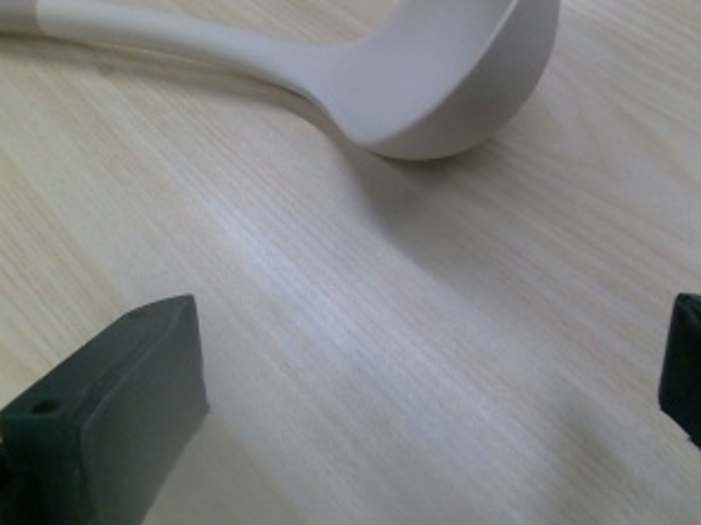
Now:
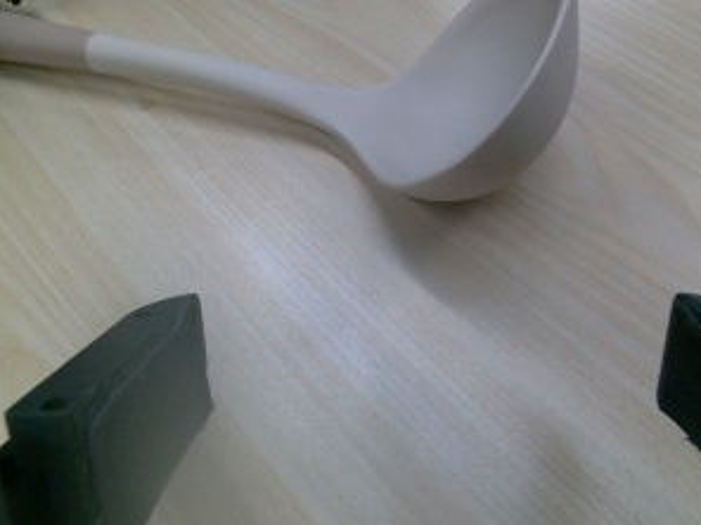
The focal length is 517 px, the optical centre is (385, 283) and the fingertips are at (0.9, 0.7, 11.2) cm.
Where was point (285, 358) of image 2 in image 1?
[255, 329]
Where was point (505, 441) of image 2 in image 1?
[490, 410]
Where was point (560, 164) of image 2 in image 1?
[542, 120]
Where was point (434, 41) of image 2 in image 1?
out of view
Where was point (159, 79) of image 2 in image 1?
[118, 41]
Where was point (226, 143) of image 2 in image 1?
[190, 107]
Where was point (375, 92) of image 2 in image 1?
[346, 50]
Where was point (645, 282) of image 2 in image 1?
[635, 241]
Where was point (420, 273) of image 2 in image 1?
[397, 237]
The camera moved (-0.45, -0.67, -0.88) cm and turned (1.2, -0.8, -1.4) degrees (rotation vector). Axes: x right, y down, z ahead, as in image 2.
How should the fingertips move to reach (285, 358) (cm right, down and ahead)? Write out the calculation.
In image 1: (255, 329)
Lens distortion: small
With the camera's turn undone = (255, 329) rotated by (-1.2, 0.8, 1.4) degrees = (261, 337)
Parallax in x = 261 − 285 = -24 px
Pixels from centre = 261 − 385 = -124 px
Depth = (focal length × move right − pixels from centre × move ahead) / parallax = (517 × (-0.45) − (-124) × (-0.88)) / (-24) = (-232.65 − 109.12) / (-24) = -341.77 / (-24) = 14.2 cm
Right of the camera = (x − centre x) × depth / focal length = (285 − 385) × 14.2 / 517 = -2.7 cm
Down from the camera = (y − centre y) × depth / focal length = (358 − 283) × 14.2 / 517 = 2.1 cm
Offset = (right, down, depth) − fingertips = (-2.7, 2.1, 14.2) − (0.9, 0.7, 11.2) = (-3.6, 1.4, 3.0) cm
Between the fingers? no
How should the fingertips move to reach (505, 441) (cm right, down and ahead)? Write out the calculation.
In image 1: (490, 410)
Lens distortion: small
With the camera's turn undone = (490, 410) rotated by (-1.2, 0.8, 1.4) degrees = (495, 425)
Parallax in y = 425 − 441 = -16 px
Pixels from centre = 425 − 283 = 142 px
Depth = (focal length × move down − pixels from centre × move ahead) / parallax = (517 × (-0.67) − 142 × (-0.88)) / (-16) = (-346.39 − (-124.96)) / (-16) = -221.43 / (-16) = 13.8 cm
Right of the camera = (x − centre x) × depth / focal length = (505 − 385) × 13.8 / 517 = 3.2 cm
Down from the camera = (y − centre y) × depth / focal length = (441 − 283) × 13.8 / 517 = 4.2 cm
Offset = (right, down, depth) − fingertips = (3.2, 4.2, 13.8) − (0.9, 0.7, 11.2) = (2.3, 3.5, 2.6) cm
Between the fingers? no
